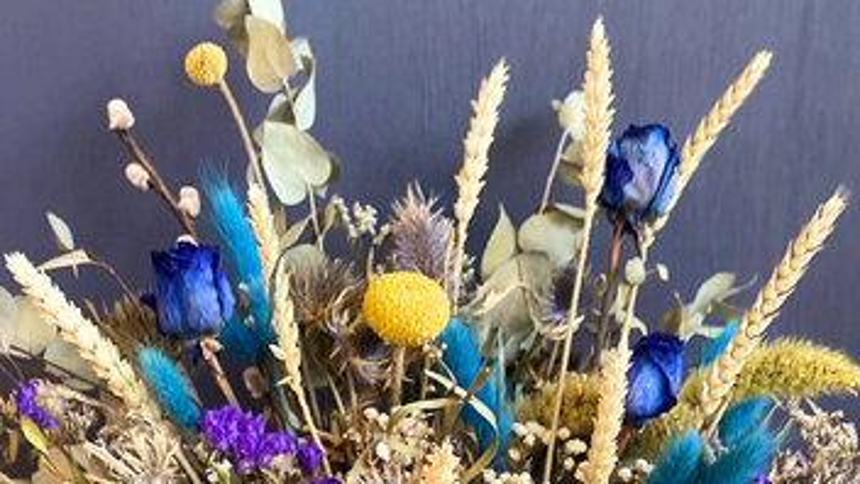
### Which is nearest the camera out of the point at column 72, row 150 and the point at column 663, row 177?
The point at column 663, row 177.

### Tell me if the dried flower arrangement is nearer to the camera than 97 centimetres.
Yes.

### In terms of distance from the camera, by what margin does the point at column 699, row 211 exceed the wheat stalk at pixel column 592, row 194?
18.7 centimetres.

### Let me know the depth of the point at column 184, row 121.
74.1 centimetres.

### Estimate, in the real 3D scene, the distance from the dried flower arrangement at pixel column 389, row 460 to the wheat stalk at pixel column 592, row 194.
12.5 centimetres.

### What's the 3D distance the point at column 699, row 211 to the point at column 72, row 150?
31.1 centimetres.

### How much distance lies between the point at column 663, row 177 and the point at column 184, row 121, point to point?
26.7 centimetres.

